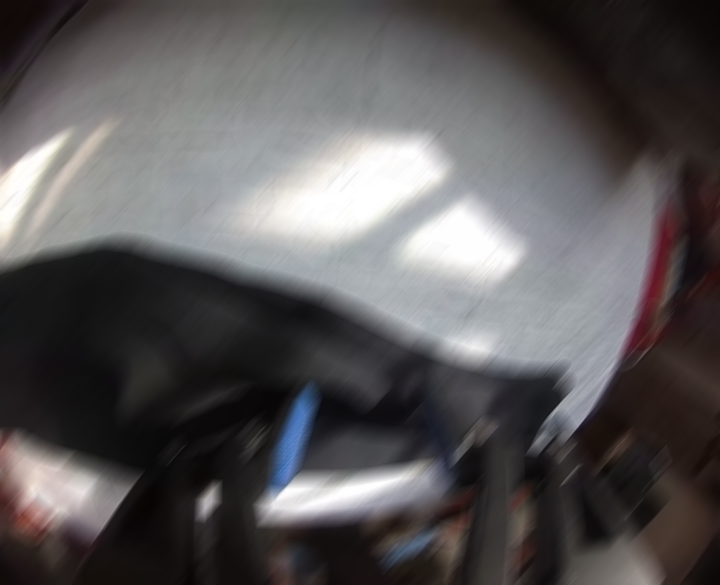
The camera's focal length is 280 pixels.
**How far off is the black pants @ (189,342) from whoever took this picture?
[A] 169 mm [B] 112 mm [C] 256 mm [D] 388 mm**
[B] 112 mm

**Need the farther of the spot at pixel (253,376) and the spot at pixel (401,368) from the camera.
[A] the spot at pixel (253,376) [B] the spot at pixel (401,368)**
[B] the spot at pixel (401,368)

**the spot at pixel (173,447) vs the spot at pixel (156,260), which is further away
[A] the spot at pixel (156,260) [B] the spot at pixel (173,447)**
[A] the spot at pixel (156,260)

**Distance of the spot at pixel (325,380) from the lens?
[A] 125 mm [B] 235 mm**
[A] 125 mm

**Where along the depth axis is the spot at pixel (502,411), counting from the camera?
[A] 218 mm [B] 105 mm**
[A] 218 mm

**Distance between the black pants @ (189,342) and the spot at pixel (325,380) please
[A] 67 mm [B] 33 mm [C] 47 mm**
[A] 67 mm

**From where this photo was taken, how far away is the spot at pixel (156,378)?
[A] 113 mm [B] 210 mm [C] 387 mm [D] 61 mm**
[A] 113 mm

